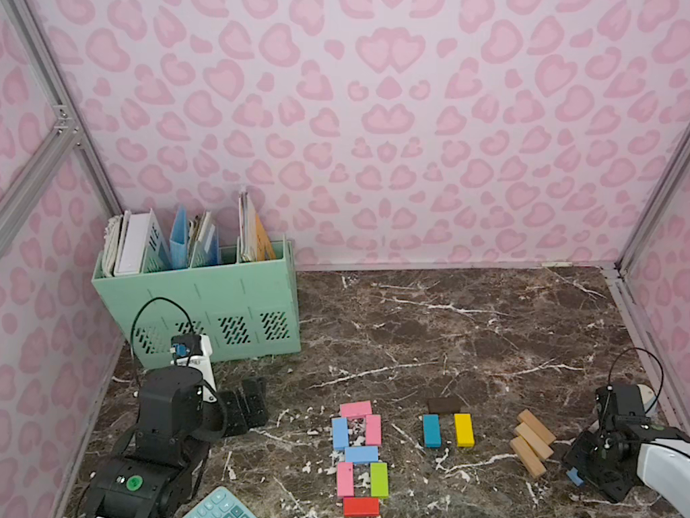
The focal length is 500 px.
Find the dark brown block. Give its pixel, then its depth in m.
(437, 404), 0.993 m
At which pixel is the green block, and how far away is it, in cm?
(379, 473), 90.3 cm
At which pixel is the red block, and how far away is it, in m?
(357, 506), 0.867 m
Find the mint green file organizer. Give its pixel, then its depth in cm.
(248, 308), 95.4 cm
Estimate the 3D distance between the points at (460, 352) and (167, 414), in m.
0.692
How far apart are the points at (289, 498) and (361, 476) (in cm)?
13.2
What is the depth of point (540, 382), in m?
1.035
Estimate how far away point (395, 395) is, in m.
1.014
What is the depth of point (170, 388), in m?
0.534
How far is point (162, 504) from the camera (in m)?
0.500
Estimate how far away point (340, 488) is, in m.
0.885
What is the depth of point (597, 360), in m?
1.062
